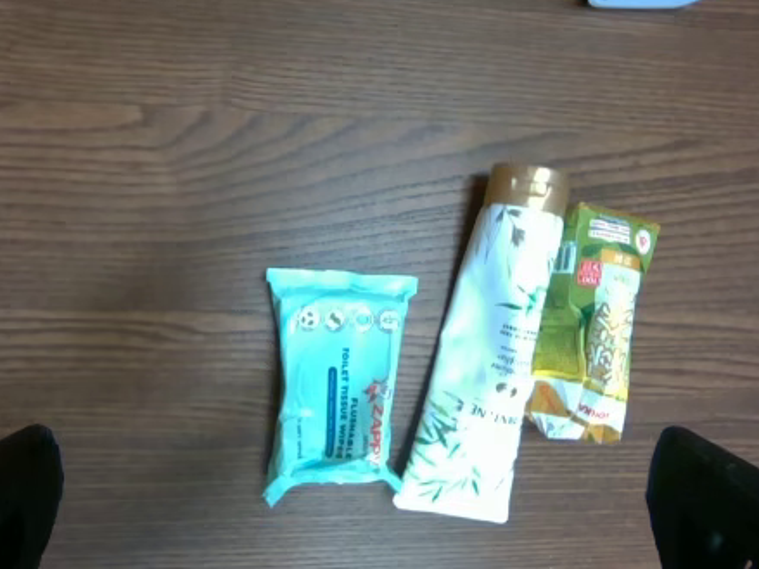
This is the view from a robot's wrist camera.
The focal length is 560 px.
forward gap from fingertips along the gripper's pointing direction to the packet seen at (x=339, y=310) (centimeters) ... 20.2
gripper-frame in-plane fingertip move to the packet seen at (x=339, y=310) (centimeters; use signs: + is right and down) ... -0.3, 9.3
